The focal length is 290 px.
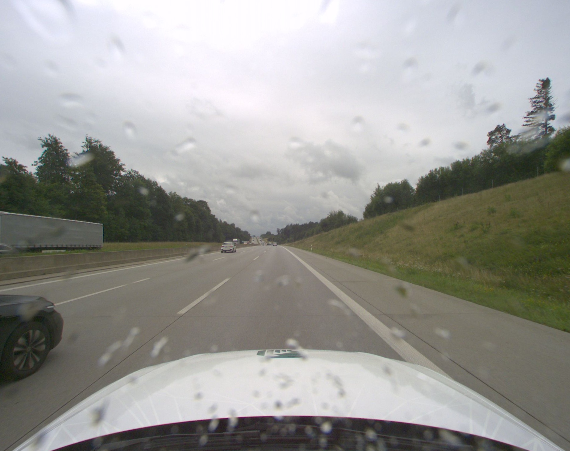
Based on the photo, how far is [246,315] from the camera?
19.2ft

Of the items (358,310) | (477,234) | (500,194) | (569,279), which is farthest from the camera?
(500,194)

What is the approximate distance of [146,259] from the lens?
958 inches

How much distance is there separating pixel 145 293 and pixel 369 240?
30.8 meters

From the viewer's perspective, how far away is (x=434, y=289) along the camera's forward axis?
8.97 meters

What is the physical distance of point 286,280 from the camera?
11150 mm

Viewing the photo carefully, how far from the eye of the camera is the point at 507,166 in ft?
154

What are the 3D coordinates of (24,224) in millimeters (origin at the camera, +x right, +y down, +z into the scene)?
(-23003, -88, 24856)

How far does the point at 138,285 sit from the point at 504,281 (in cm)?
1257

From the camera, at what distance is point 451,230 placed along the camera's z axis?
2268 centimetres

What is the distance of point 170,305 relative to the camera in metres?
6.92

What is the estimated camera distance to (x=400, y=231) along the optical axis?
32883 millimetres

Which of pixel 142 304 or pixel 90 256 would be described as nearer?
pixel 142 304

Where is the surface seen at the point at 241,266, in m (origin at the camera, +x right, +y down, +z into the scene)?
(-2.76, 2.52, 17.78)

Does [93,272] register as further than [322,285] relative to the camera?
Yes

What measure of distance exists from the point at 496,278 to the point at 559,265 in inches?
72.2

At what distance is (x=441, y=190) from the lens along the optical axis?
6094 centimetres

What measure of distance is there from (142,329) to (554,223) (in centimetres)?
1891

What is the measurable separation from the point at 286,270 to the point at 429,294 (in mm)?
7969

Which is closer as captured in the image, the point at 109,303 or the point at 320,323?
the point at 320,323

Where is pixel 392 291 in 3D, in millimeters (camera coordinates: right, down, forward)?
(3179, 1937, 8679)

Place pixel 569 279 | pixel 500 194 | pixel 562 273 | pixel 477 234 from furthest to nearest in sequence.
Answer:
pixel 500 194
pixel 477 234
pixel 562 273
pixel 569 279

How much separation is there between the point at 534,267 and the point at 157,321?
13.1 metres
